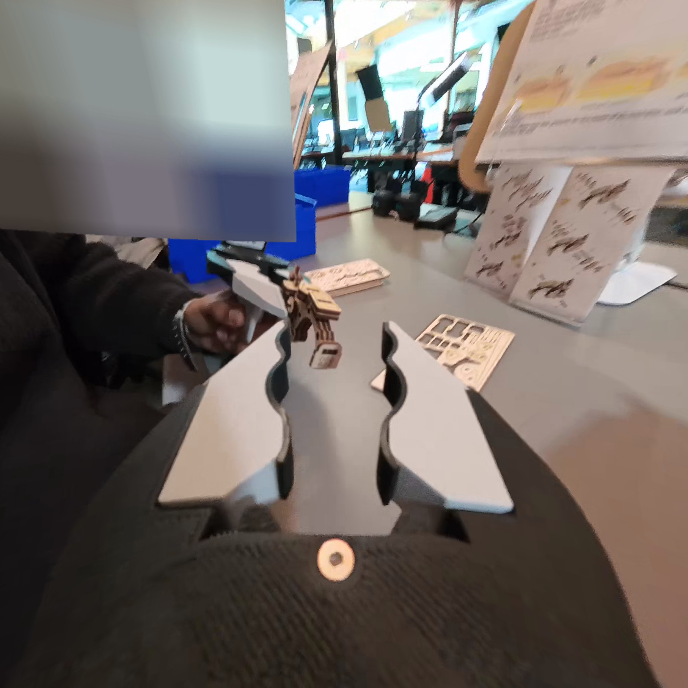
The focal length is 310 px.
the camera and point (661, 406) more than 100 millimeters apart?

Yes.

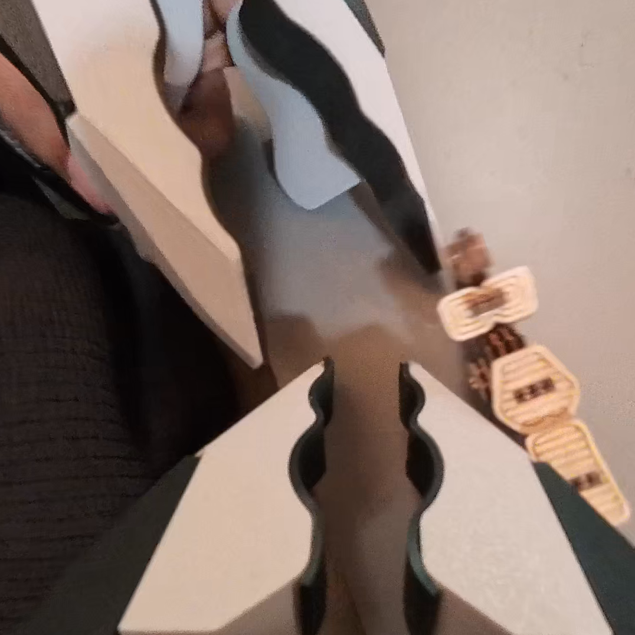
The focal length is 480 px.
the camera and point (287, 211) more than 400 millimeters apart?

No.

